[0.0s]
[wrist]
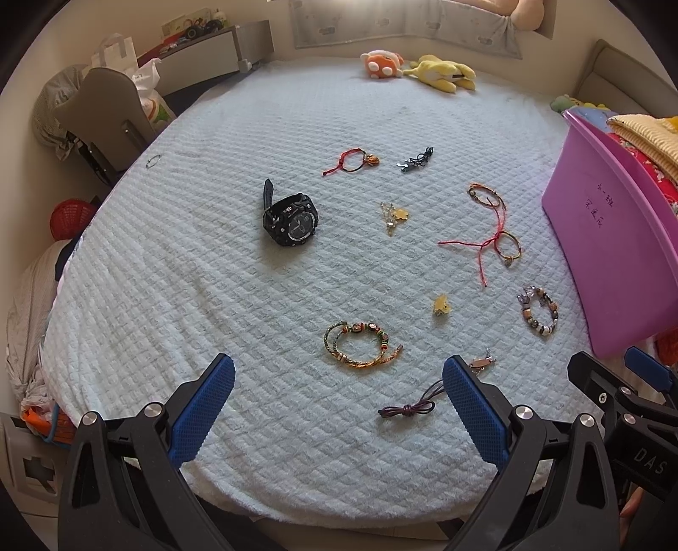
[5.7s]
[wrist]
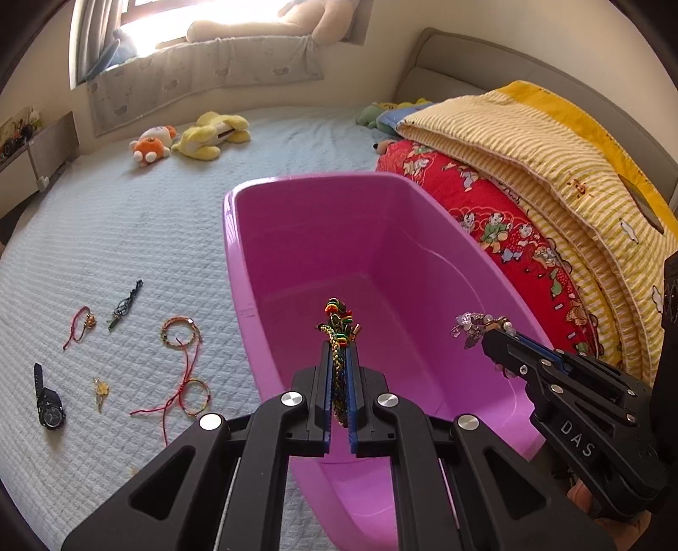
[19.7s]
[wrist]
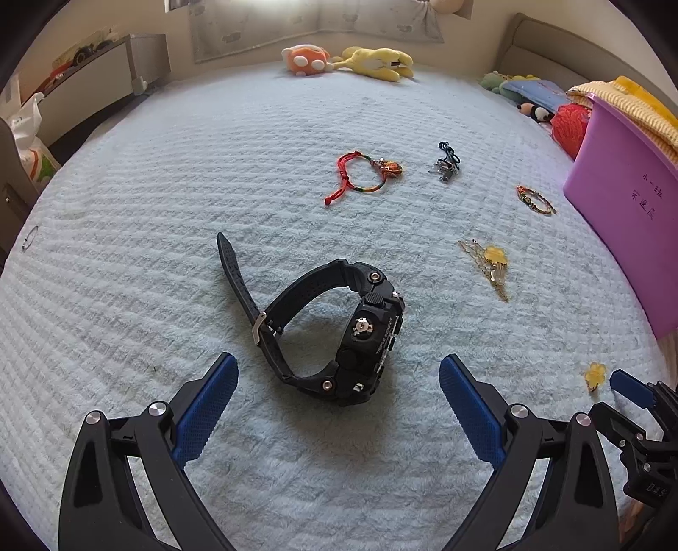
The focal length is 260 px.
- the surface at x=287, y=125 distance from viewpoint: 30.0 cm
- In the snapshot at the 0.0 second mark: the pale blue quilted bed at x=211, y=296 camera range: 28.4 cm
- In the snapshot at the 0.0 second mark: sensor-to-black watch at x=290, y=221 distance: 29.0 cm
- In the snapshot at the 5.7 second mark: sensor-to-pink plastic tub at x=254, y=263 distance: 32.7 cm
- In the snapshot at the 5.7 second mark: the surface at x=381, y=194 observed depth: 34.8 cm
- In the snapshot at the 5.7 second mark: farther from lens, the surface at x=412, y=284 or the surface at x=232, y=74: the surface at x=232, y=74
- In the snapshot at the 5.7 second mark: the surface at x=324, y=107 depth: 111.1 cm
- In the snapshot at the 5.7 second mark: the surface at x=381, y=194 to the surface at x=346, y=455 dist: 35.0 cm
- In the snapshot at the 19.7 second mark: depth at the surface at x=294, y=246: 17.7 cm
